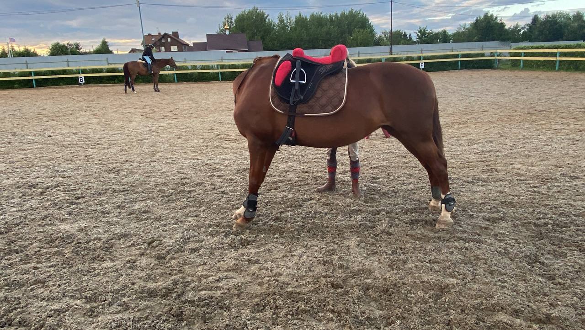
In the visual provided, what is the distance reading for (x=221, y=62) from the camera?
25562mm

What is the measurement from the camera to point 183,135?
25.9 ft

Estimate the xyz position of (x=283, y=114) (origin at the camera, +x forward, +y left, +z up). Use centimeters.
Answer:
(341, 8, 47)

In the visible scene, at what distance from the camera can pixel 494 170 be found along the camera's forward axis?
5.00 meters

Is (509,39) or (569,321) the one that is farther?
(509,39)

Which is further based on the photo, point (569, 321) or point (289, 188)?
point (289, 188)

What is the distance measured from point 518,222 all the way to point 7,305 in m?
4.17

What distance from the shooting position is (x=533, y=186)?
4355 millimetres

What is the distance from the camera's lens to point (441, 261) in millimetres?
2855

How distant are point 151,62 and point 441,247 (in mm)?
17061

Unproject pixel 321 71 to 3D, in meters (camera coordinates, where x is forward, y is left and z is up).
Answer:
(3.44, -0.27, 0.88)

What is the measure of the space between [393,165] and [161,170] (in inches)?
137

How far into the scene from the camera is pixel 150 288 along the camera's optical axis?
8.43 feet

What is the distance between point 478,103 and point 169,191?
367 inches

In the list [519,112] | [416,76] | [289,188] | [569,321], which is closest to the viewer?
[569,321]

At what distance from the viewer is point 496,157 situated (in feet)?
18.3

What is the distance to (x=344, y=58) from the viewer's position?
3.54m

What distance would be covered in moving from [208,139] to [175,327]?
18.4ft

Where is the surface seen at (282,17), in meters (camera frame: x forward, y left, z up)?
(68.69, 1.93, 27.70)

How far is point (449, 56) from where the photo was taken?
77.8ft

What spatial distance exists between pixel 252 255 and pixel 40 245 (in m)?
1.89

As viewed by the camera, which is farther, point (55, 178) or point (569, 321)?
point (55, 178)

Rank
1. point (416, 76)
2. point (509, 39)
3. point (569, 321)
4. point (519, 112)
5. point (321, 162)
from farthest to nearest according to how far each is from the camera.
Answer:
point (509, 39) → point (519, 112) → point (321, 162) → point (416, 76) → point (569, 321)
